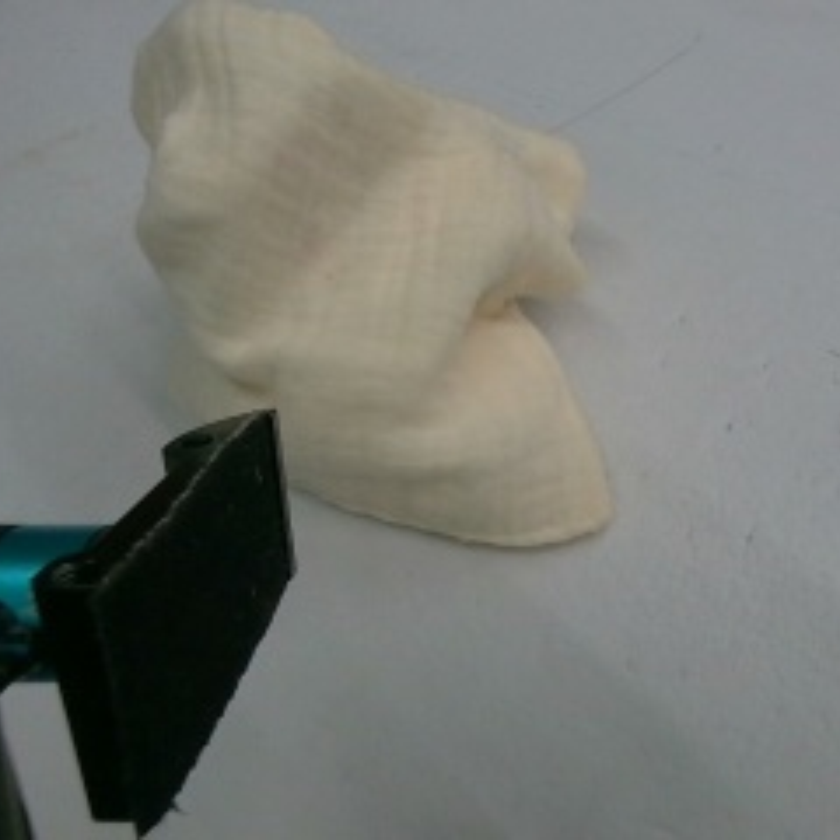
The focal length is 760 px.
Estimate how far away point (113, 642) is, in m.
0.062
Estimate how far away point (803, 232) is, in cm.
25.2
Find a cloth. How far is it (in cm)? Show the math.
Location: (362, 299)
Opposite edges: (348, 54), (387, 518)
Apparent span = √((387 - 348)² + (518 - 54)²) = 466 px
Physical span ≈ 10.3 cm
Depth = focal length · physical span / apparent span = 760 · 10.3 / 466 = 16.8 cm
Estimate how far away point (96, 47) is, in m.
0.363
